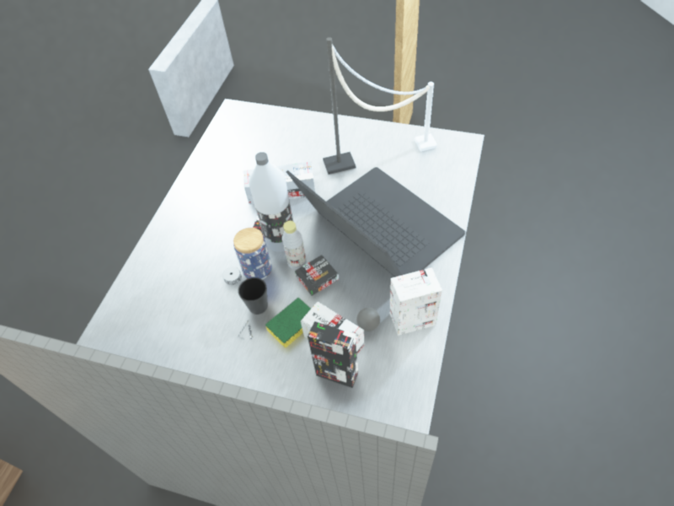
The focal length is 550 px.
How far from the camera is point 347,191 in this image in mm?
1586

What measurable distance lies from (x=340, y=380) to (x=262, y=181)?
19.35 inches

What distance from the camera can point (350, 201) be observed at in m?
1.559

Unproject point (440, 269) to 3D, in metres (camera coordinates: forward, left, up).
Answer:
(1.421, -0.267, -0.042)

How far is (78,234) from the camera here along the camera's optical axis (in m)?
2.587

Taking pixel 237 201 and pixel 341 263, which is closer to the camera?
pixel 341 263

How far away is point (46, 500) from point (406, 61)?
219.7 centimetres

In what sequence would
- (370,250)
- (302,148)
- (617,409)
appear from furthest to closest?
1. (617,409)
2. (302,148)
3. (370,250)

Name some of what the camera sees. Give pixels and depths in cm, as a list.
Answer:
- jar (252, 253): 134.0 cm
- ball (368, 319): 128.7 cm
- bottle (293, 245): 136.5 cm
- box (334, 353): 113.1 cm

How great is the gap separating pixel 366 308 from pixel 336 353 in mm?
211

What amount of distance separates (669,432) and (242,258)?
159.8 cm

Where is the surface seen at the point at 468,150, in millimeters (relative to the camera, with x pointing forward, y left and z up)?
(1669, -398, 311)

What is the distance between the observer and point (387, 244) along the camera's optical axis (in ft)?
4.795

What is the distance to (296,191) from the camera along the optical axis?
1.572 m

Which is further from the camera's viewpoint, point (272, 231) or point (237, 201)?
point (237, 201)

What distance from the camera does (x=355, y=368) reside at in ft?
4.002

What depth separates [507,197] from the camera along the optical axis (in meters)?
2.559

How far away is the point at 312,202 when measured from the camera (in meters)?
1.483
